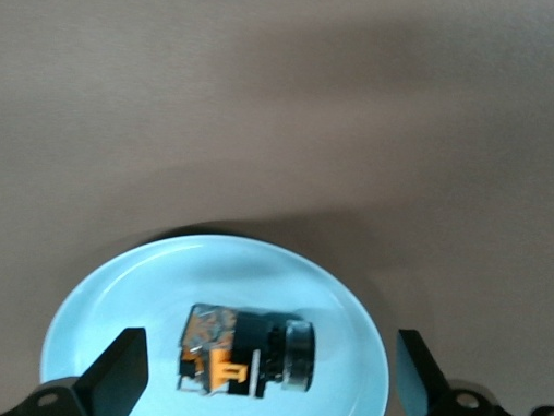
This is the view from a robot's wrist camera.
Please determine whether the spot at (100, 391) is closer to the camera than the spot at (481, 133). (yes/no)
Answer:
Yes
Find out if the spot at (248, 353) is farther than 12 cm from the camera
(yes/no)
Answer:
Yes
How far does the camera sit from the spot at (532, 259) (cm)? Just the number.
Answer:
22.3
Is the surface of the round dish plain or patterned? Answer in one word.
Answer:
Plain
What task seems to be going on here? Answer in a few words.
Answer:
Picking up or placing a small part
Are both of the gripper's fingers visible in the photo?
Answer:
Yes, both of the gripper's fingers are visible.
